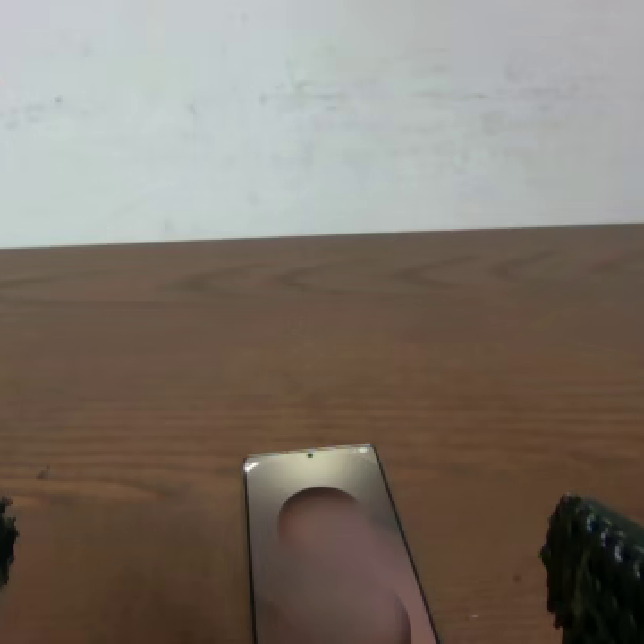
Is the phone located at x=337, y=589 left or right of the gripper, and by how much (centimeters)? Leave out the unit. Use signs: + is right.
2.4
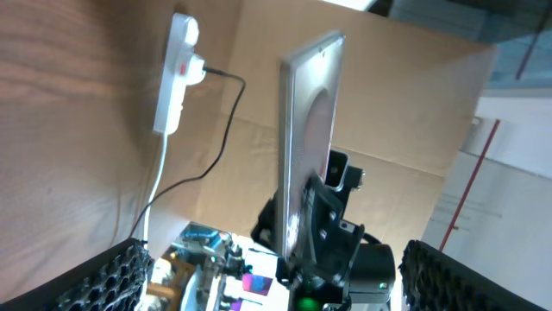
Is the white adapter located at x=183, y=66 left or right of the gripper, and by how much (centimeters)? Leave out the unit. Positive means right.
-15.8
